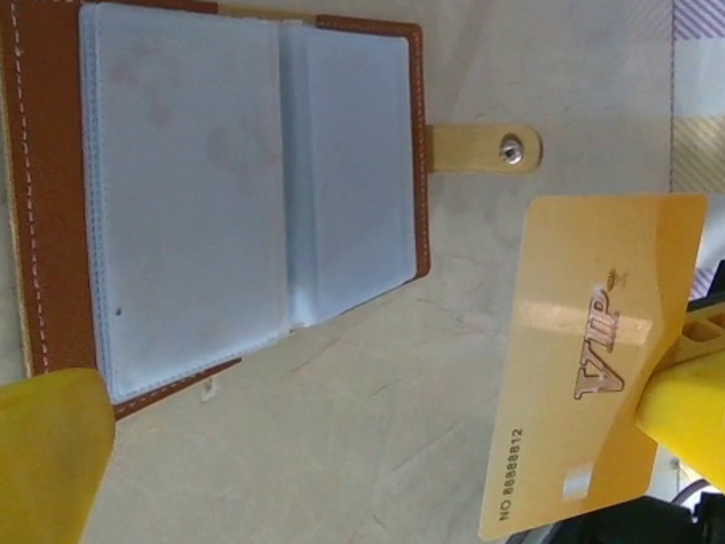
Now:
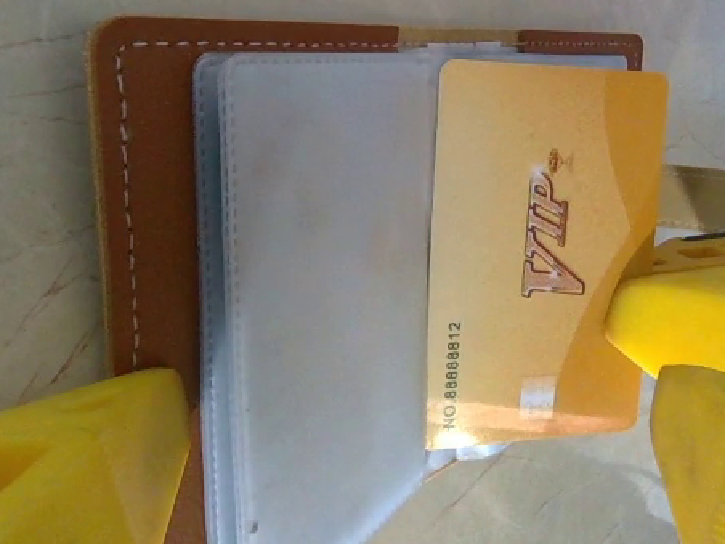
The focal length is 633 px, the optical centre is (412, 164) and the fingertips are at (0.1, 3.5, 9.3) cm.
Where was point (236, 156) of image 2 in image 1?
[103, 67]
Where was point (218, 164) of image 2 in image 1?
[91, 73]
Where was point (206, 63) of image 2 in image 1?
[84, 9]
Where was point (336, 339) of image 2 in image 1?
[184, 205]
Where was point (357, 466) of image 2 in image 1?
[205, 301]
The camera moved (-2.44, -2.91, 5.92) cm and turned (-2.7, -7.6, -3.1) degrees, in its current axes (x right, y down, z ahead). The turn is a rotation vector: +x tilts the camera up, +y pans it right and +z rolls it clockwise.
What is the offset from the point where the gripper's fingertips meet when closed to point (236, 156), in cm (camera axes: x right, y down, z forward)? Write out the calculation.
Match in image 1: (103, 67)
Lens distortion: small
With the camera's turn undone = (103, 67) rotated by (2.7, 7.6, 3.1) degrees = (205, 28)
Shift in y = 28 - 156 = -128 px
Pixels from centre = 28 - 164 = -136 px
Depth = (focal length * move down - pixels from centre * move ahead) / shift = (633 * (-2.91) - (-136) * 5.92) / (-128) = (-1842.03 - (-805.12)) / (-128) = -1036.91 / (-128) = 8.1 cm
Right of the camera = (x - centre x) * depth / focal length = (236 - 412) * 8.1 / 633 = -2.3 cm
Down from the camera = (y - centre y) * depth / focal length = (156 - 164) * 8.1 / 633 = -0.1 cm
Offset = (right, down, depth) - fingertips = (-2.3, -0.1, 8.1) - (0.1, 3.5, 9.3) = (-2.4, -3.6, -1.2) cm
Is that point where the fingertips would close? no
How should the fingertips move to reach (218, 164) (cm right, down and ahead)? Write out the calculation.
Match in image 1: (91, 73)
Lens distortion: small
With the camera's turn undone = (91, 73) rotated by (2.7, 7.6, 3.1) degrees = (194, 34)
Shift in y = 34 - 164 = -130 px
Pixels from centre = 34 - 164 = -130 px
Depth = (focal length * move down - pixels from centre * move ahead) / shift = (633 * (-2.91) - (-130) * 5.92) / (-130) = (-1842.03 - (-769.6)) / (-130) = -1072.43 / (-130) = 8.2 cm
Right of the camera = (x - centre x) * depth / focal length = (218 - 412) * 8.2 / 633 = -2.5 cm
Down from the camera = (y - centre y) * depth / focal length = (164 - 164) * 8.2 / 633 = 0.0 cm
Offset = (right, down, depth) - fingertips = (-2.5, 0.0, 8.2) - (0.1, 3.5, 9.3) = (-2.6, -3.5, -1.1) cm
Is that point where the fingertips would close? no
